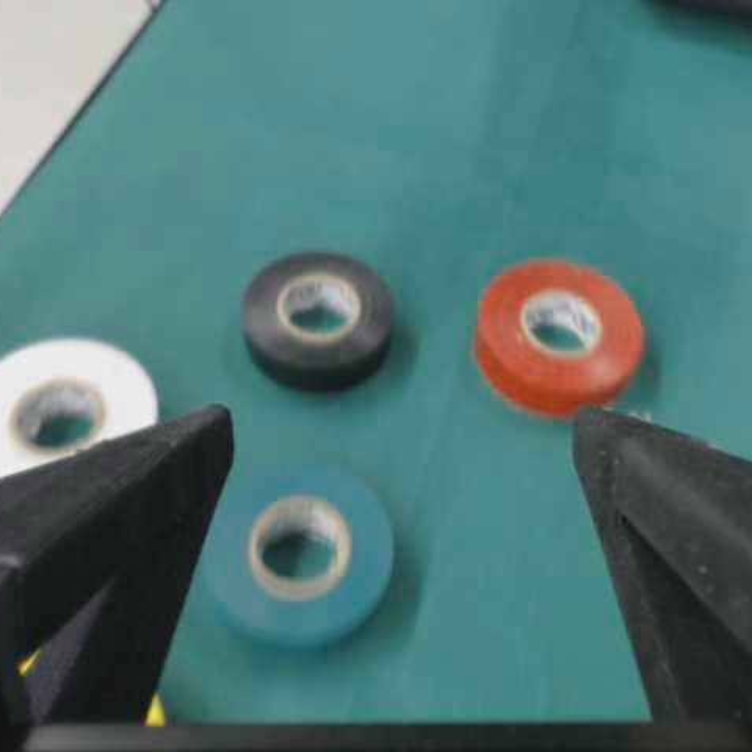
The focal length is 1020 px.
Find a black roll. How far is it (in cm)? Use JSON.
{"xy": [321, 361], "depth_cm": 42.2}
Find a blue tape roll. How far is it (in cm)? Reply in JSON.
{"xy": [282, 611], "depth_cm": 35.7}
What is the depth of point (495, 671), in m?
0.367
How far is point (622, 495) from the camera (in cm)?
13.0
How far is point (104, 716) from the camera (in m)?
0.114
